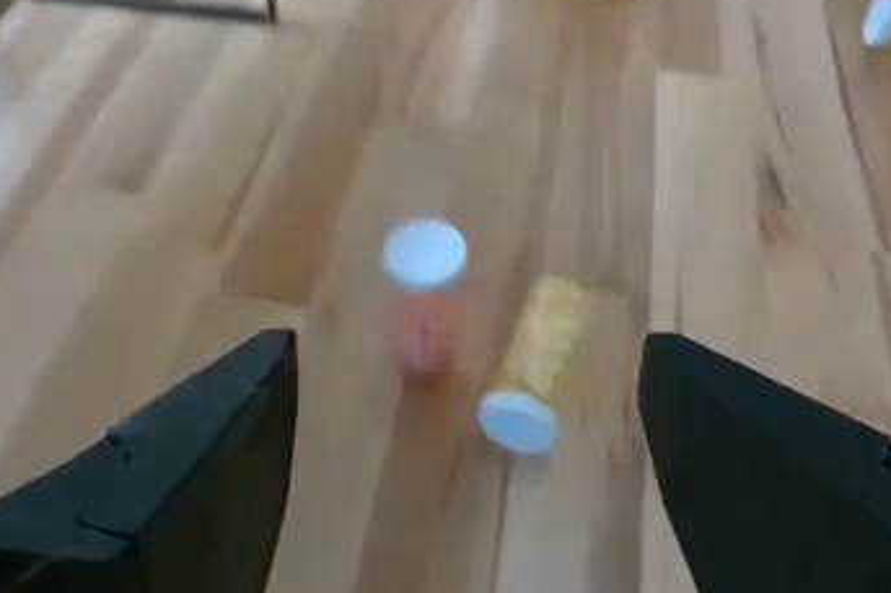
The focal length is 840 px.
- What left/right and up/down correction puts the white cap at 516,418 dead ahead of the jaws? No need to be exact.
- 1 inch right / 4 inches down
- How far does the arm still need to advance before the fingertips are even with the pink bottle at 423,255? No need to be exact.
- ~6 inches
- pointing line of jaws within 0.9 inches of the pink bottle at 423,255
Reply YES or NO.
- NO
- Along the gripper's pointing direction, how far is the fingertip plane from the white cap at 516,418? No need to be exact.
- ~6 inches
